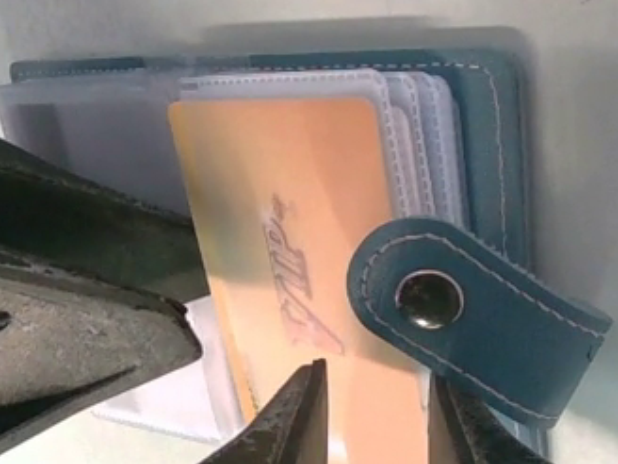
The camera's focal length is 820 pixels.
distance from camera to the card holder at (496, 148)? Answer in a sentence. The card holder at (496, 148) lies at roughly 128 millimeters from the camera.
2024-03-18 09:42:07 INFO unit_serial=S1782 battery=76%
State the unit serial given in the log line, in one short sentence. The unit serial is S1782.
how far is it the card holder at (496, 148) to the blue snap strap at (485, 319)
Reply in plain English. Straight-line distance, the card holder at (496, 148) to the blue snap strap at (485, 319): 27 millimeters.
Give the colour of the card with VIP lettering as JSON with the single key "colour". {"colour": "orange"}
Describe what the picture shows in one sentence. A dark gripper is over an open blue card holder with clear plastic sleeves, an orange VIP card and a snap strap, lying on a pale surface.
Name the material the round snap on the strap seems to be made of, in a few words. Shiny metal
